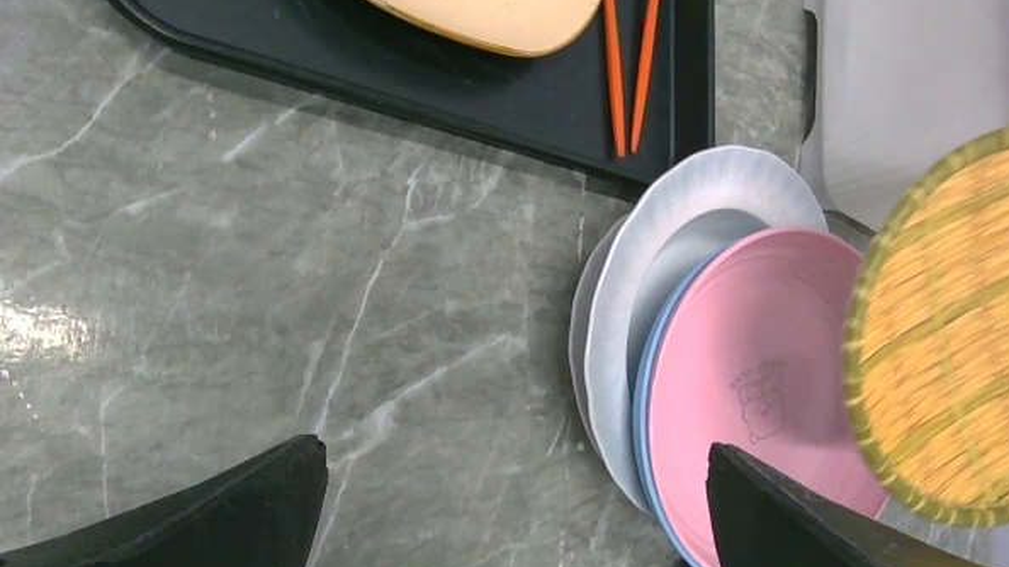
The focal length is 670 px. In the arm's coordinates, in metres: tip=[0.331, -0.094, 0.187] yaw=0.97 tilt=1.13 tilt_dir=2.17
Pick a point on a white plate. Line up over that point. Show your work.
White plate: at (731, 192)
Spot straight below the gripper: (289, 453)
Offset right in the picture ~ 0.196 m
Offset up in the picture ~ 0.139 m
Picture right, in the arm's axes = (cos(yaw), sin(yaw)) = (cos(0.97), sin(0.97)) = (0.565, 0.825)
Picture up, in the arm's axes = (-sin(yaw), cos(yaw)) = (-0.825, 0.565)
Move = offset right * picture right + offset up * picture up = 0.196 * (0.565, 0.825) + 0.139 * (-0.825, 0.565) = (-0.004, 0.240) m
New position = tip + move = (0.331, -0.094) + (-0.004, 0.240) = (0.327, 0.146) m
Length of the move = sqrt((-0.004)**2 + 0.240**2) = 0.240 m
Lined up already (within 0.02 m)? 0.240 >= 0.02, so no
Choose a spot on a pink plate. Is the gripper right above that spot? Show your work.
Pink plate: at (749, 362)
Spot straight below the gripper: (289, 453)
Offset right in the picture ~ 0.229 m
Offset up in the picture ~ 0.054 m
Picture right, in the arm's axes = (cos(yaw), sin(yaw)) = (cos(0.97), sin(0.97)) = (0.565, 0.825)
Picture up, in the arm's axes = (-sin(yaw), cos(yaw)) = (-0.825, 0.565)
Move = offset right * picture right + offset up * picture up = 0.229 * (0.565, 0.825) + 0.054 * (-0.825, 0.565) = (0.085, 0.219) m
New position = tip + move = (0.331, -0.094) + (0.085, 0.219) = (0.416, 0.125) m
Length of the move = sqrt(0.085**2 + 0.219**2) = 0.235 m
Lined up (within 0.02 m)? 0.235 >= 0.02, so no
